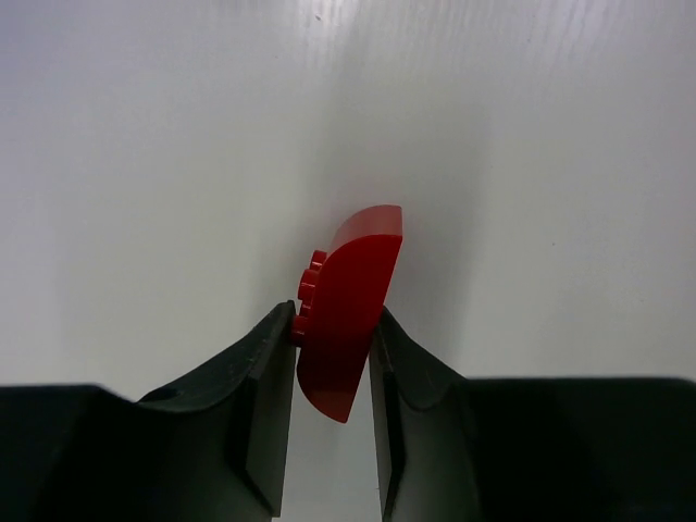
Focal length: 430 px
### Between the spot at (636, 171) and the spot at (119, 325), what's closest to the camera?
the spot at (636, 171)

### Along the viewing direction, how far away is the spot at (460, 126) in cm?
13.8 centimeters

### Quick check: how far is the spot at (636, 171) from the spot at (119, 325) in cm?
19.9 centimeters

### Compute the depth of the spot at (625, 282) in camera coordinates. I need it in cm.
15.7 centimeters

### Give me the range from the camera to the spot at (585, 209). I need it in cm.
14.7 centimeters

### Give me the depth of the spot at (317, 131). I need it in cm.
14.0 centimeters

